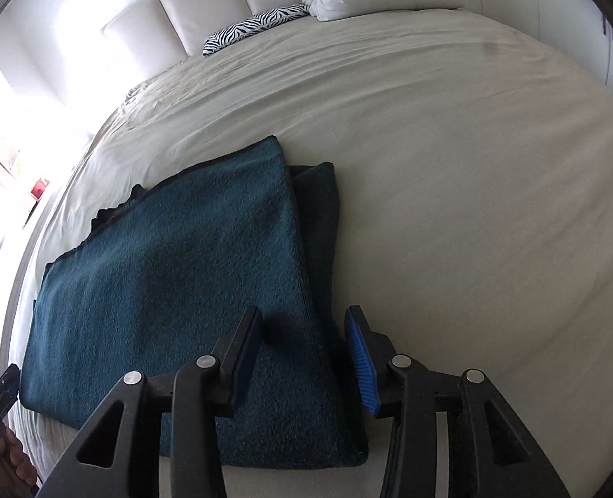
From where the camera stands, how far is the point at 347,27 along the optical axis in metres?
0.487

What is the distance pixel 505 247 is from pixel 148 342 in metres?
0.237

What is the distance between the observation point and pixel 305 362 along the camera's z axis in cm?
10.7

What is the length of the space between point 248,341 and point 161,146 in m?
0.401

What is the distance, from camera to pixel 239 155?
0.779 feet

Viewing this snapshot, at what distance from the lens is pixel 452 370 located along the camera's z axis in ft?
0.319

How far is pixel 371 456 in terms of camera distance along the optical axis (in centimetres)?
8.8

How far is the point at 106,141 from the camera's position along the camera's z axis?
0.631 m

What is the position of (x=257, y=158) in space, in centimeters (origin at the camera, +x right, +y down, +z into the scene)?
(-4.5, -8.3, 22.2)

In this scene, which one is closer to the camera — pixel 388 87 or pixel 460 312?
pixel 460 312

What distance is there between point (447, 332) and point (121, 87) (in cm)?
210.6

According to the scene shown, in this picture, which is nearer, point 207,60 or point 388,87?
point 388,87

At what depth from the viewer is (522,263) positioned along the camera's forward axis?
4.25 inches

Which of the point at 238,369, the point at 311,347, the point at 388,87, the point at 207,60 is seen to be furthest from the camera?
the point at 207,60

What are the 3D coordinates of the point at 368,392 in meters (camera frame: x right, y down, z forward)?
(0.020, 0.046, 0.071)

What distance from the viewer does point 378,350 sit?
0.081 m

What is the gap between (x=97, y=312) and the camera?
0.587 feet

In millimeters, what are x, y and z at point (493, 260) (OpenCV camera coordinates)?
(106, 7, 116)

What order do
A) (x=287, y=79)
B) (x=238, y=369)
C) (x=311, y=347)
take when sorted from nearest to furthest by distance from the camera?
(x=238, y=369), (x=311, y=347), (x=287, y=79)

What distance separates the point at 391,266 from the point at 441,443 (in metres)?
0.099

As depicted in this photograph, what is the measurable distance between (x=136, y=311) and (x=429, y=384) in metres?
0.195

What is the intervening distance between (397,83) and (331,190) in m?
0.187
